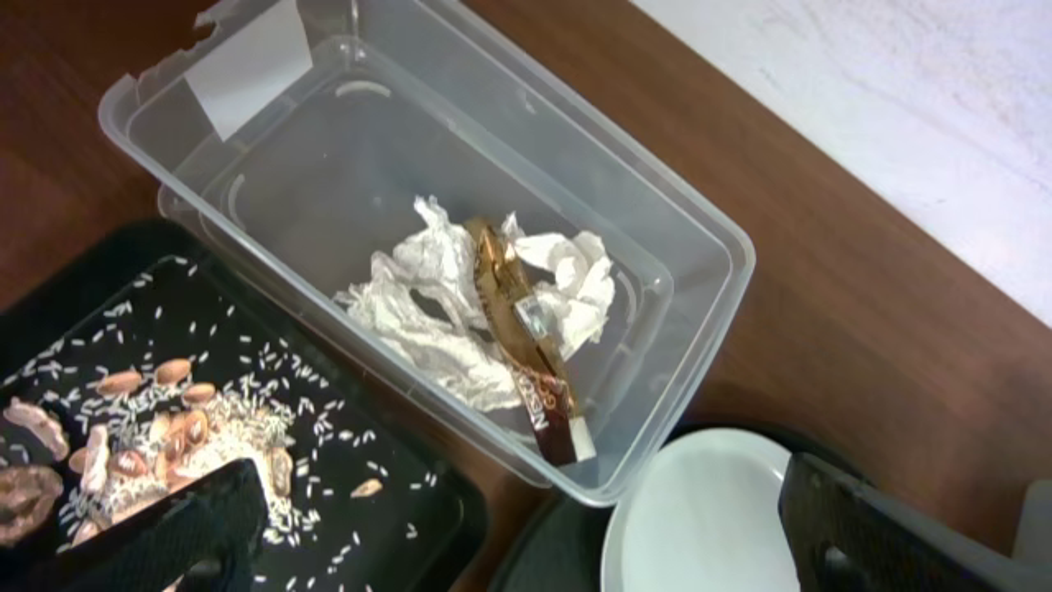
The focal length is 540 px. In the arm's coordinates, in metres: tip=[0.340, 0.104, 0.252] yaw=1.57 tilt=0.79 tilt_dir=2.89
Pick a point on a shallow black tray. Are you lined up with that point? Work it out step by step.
Shallow black tray: at (188, 298)
Spot straight below the gripper: (424, 468)
Offset right in the image ≈ -0.151 m
Offset up in the image ≈ 0.099 m
Image right, in the arm's axes = (cos(yaw), sin(yaw)) = (cos(1.57), sin(1.57)) = (0.001, 1.000)
Image up, in the arm's axes = (-sin(yaw), cos(yaw)) = (-1.000, 0.001)
Move = offset right · image right + offset up · image up = -0.151 · (0.001, 1.000) + 0.099 · (-1.000, 0.001) = (-0.099, -0.151) m
Goal = tip + move = (0.340, 0.104) + (-0.099, -0.151) = (0.241, -0.047) m
Distance to move = √((-0.099)² + (-0.151)²) = 0.181 m
Lined up (within 0.02 m)? 0.181 ≥ 0.02, so no
